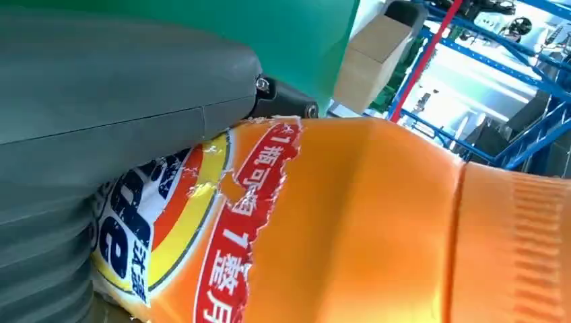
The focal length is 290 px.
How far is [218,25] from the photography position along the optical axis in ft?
1.145

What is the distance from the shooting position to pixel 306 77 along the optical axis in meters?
0.694

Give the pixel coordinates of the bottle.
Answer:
[351,229]
